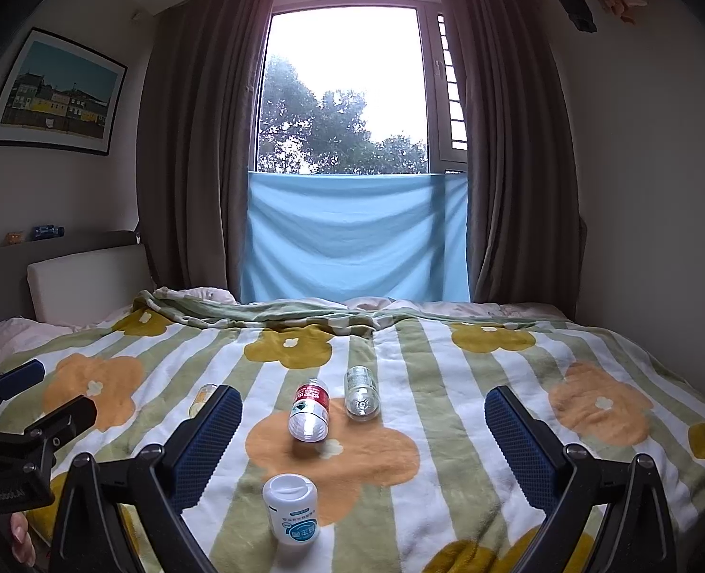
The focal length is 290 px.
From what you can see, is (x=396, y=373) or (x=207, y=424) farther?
(x=396, y=373)

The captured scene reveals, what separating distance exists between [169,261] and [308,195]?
69.4 centimetres

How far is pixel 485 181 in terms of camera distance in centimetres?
109.4

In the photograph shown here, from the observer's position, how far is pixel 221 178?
108.5 cm

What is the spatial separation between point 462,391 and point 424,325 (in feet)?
0.978

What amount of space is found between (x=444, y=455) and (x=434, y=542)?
15.8 centimetres

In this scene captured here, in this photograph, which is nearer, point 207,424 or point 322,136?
point 207,424

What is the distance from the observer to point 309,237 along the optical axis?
1261 mm

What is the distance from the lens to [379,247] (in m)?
1.290

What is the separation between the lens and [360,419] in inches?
18.46

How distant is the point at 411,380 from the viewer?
1.908 ft

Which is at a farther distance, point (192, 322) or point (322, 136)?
point (322, 136)

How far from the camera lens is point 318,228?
1259 mm

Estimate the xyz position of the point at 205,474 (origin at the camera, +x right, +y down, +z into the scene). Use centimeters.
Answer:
(-5.0, 6.2, 7.4)

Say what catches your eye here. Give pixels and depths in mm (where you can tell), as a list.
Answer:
- blue cloth (356, 239): 1279 mm
- bed (456, 504): 266 mm
- red-labelled clear bottle (310, 411)
- white container (291, 508): 217 mm

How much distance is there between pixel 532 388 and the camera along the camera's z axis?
0.493 metres

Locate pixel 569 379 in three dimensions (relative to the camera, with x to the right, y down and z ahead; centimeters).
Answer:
(47.9, 19.8, 48.6)

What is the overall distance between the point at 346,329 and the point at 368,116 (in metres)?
1.060
